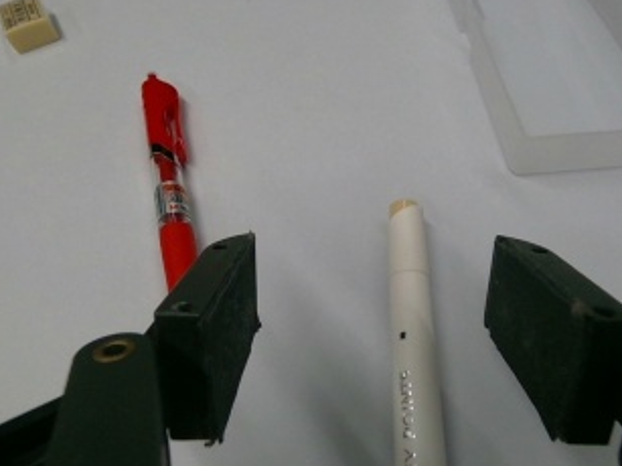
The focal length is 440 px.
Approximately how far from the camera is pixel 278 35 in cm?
22.8

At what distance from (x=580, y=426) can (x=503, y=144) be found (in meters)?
0.12

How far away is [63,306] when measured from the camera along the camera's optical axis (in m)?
0.15

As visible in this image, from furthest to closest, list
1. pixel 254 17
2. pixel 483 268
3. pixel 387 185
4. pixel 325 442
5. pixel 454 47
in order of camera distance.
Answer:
pixel 254 17
pixel 454 47
pixel 387 185
pixel 483 268
pixel 325 442

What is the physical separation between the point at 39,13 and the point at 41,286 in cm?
16.9

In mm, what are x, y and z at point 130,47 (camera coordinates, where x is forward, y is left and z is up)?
(237, 96, 99)

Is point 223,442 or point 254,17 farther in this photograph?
point 254,17

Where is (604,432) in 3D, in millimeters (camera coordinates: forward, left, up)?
(69, -48, -33)

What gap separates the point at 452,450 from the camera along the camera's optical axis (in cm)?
11.5

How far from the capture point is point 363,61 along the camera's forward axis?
0.21 meters

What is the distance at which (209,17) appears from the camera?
0.803 ft

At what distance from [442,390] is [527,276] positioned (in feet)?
0.18

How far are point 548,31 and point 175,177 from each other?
184 mm

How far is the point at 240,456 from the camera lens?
0.399ft

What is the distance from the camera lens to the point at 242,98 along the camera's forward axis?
0.669 ft

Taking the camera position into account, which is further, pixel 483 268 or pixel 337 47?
pixel 337 47

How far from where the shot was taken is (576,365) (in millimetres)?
67

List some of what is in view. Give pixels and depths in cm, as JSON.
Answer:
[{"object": "white pen", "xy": [412, 335], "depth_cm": 12.6}]
